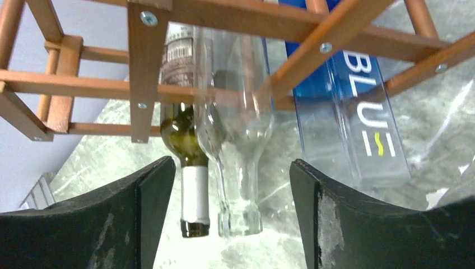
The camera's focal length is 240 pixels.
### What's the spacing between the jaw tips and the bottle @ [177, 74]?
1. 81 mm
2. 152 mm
2

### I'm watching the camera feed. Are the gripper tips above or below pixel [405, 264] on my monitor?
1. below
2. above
2

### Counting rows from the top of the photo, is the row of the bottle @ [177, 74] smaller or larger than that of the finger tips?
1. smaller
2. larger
1

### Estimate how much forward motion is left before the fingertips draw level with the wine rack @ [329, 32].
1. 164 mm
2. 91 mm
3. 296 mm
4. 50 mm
4

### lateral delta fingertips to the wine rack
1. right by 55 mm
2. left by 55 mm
1

